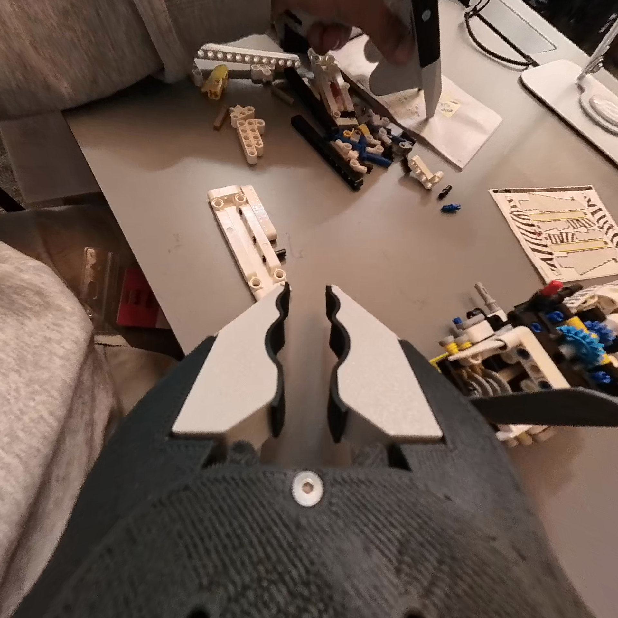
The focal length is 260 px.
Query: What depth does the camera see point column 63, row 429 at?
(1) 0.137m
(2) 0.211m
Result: (1)
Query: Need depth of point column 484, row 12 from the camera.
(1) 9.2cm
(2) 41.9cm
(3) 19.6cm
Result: (2)
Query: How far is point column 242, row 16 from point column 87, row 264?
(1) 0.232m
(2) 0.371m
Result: (1)
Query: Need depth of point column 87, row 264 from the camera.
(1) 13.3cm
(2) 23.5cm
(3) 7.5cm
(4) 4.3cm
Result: (2)
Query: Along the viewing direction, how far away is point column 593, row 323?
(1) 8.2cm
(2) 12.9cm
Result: (2)
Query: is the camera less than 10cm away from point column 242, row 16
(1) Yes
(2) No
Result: (2)
